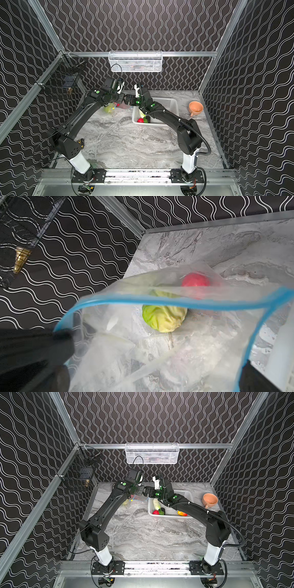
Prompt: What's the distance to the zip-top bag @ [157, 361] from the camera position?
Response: It's 15 inches away.

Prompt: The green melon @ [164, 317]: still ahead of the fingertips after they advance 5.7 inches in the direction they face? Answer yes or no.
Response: yes

